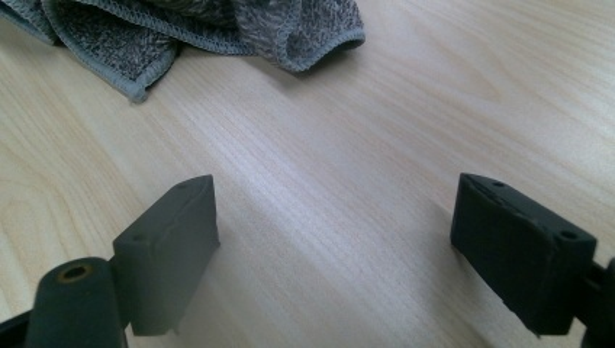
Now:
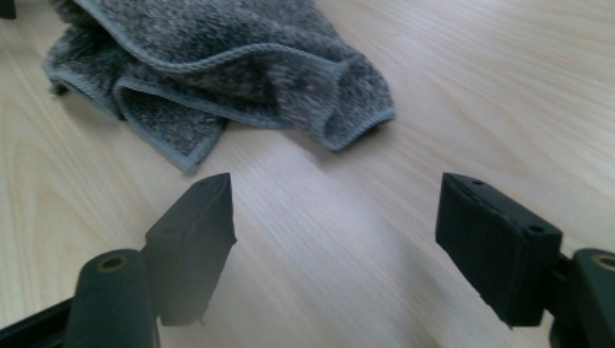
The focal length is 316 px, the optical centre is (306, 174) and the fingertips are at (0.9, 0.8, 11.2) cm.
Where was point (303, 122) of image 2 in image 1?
[264, 43]
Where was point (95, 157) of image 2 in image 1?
[27, 86]
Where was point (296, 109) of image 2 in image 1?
[257, 28]
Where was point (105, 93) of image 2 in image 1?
[31, 6]
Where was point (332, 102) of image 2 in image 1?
[296, 14]
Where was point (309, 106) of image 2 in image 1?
[271, 23]
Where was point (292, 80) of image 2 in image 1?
out of view
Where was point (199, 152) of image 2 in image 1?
[148, 77]
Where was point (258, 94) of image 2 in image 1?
[215, 14]
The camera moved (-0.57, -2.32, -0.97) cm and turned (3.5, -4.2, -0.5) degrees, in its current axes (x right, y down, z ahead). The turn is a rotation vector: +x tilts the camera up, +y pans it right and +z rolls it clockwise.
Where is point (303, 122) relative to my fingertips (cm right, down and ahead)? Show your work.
In image 1: (264, 43)
Lens distortion: small
Without the rotation = (264, 43) rotated by (-3.5, 4.2, 0.5) degrees = (289, 66)
Disparity in y = 66 - 122 = -56 px
Pixels from centre = 66 - 174 = -108 px
Depth = (focal length * move down - pixels from centre * move ahead) / disparity = (316 * (-2.32) - (-108) * (-0.97)) / (-56) = (-733.12 - 104.76) / (-56) = -837.88 / (-56) = 15.0 cm
Right of the camera = (x - centre x) * depth / focal length = (303 - 306) * 15.0 / 316 = -0.1 cm
Down from the camera = (y - centre y) * depth / focal length = (122 - 174) * 15.0 / 316 = -2.5 cm
From the fingertips = (right, down, depth) - fingertips = (-0.1, -2.5, 15.0) - (0.9, 0.8, 11.2) = (-1.0, -3.3, 3.8) cm
If I closed now, would that point be between the fingertips? no
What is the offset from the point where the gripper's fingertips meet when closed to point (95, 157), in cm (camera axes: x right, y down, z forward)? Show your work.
In image 1: (27, 86)
Lens distortion: small
Without the rotation = (27, 86) rotated by (-3.5, 4.2, 0.5) degrees = (70, 109)
Disparity in y = 109 - 157 = -48 px
Pixels from centre = 109 - 174 = -65 px
Depth = (focal length * move down - pixels from centre * move ahead) / disparity = (316 * (-2.32) - (-65) * (-0.97)) / (-48) = (-733.12 - 63.05) / (-48) = -796.17 / (-48) = 16.6 cm
Right of the camera = (x - centre x) * depth / focal length = (95 - 306) * 16.6 / 316 = -11.1 cm
Down from the camera = (y - centre y) * depth / focal length = (157 - 174) * 16.6 / 316 = -0.9 cm
From the fingertips = (right, down, depth) - fingertips = (-11.1, -0.9, 16.6) - (0.9, 0.8, 11.2) = (-12.0, -1.7, 5.4) cm
If I closed now, would that point be between the fingertips? no
